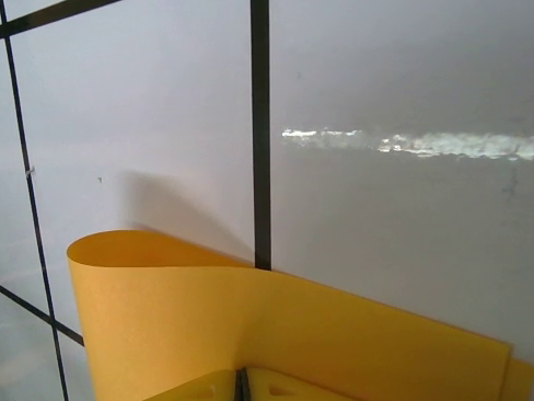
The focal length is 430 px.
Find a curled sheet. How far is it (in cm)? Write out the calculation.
Location: (173, 310)
Edges: (80, 314), (527, 400)
Size in pixels = sqrt((527 - 80)**2 + (400 - 314)**2) = 455 px
True size ~ 9.0 cm
Distance from the camera = focal length * true size / size in pixels = 430 * 9.0 / 455 = 8.5 cm
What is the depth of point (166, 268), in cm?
8.6
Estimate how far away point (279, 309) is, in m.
0.08
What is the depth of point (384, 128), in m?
0.06
